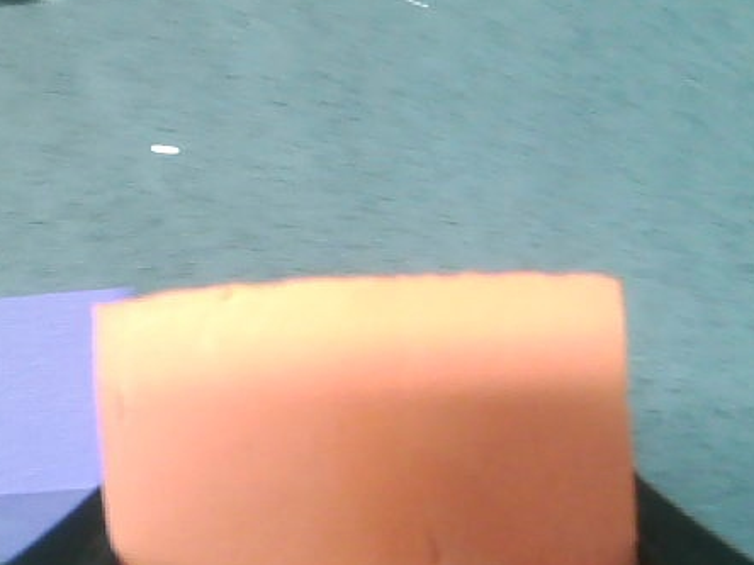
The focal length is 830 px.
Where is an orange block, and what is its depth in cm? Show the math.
Position in the image: (371, 501)
Edge pixels: (110, 528), (634, 508)
Size in the image = √((634 − 110)² + (528 − 508)²) = 524 px
True size ≈ 5.5 cm
Distance = focal length × true size / size in the image = 830 × 5.5 / 524 = 8.7 cm
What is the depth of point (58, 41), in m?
0.39
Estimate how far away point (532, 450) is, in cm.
8.5
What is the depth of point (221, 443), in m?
0.08
